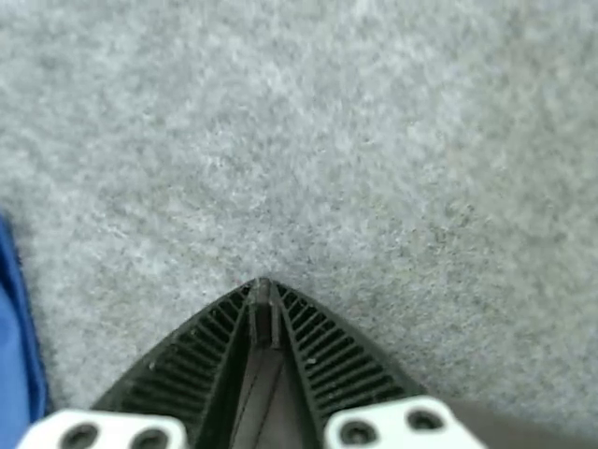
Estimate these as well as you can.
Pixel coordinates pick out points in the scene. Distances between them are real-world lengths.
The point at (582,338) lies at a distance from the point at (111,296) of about 5.4 inches.
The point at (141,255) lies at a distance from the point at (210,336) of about 1.4 inches.
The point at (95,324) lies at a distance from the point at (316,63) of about 3.8 inches.
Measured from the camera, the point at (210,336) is 3.9 inches away.
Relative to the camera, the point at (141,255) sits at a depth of 4.7 inches.
